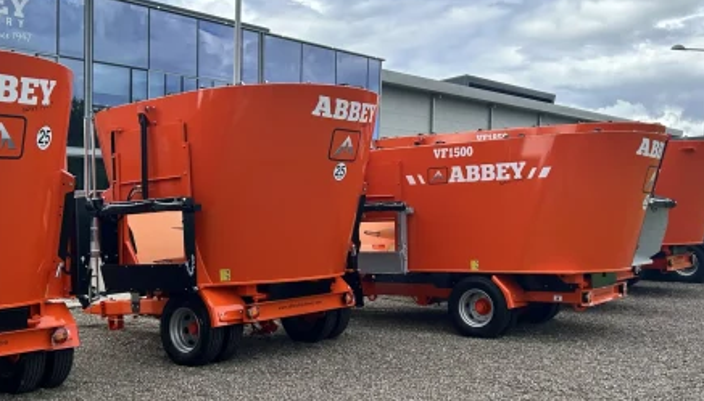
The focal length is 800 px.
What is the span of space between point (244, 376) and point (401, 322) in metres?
4.11

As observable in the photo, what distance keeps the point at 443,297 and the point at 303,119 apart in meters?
3.63

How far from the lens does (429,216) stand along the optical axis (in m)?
10.6

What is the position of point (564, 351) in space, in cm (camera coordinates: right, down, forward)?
(242, 172, 916)

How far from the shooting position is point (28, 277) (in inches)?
256

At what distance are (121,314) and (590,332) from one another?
5994 mm

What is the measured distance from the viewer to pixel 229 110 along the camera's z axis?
8.00m

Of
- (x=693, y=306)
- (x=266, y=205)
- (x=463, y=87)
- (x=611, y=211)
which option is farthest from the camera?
(x=463, y=87)

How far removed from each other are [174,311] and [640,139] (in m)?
5.78

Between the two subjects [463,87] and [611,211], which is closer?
[611,211]

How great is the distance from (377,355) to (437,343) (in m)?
1.08

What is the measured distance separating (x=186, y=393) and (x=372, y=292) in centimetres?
464

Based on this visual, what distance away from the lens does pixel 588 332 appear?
1065cm

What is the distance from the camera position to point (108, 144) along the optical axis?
9.27 metres

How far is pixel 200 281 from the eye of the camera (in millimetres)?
8077

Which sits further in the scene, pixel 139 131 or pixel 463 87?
pixel 463 87

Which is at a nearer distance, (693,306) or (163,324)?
(163,324)

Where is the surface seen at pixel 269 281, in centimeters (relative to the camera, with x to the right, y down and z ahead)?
(-86, 84, 836)

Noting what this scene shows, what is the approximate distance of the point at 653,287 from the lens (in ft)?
54.9

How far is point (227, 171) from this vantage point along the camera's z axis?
8.03 metres

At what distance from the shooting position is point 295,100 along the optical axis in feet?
26.7

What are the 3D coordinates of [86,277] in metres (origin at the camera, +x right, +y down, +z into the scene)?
(-2.37, 0.69, 7.13)

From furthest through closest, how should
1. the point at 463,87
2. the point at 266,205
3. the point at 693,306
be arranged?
the point at 463,87, the point at 693,306, the point at 266,205
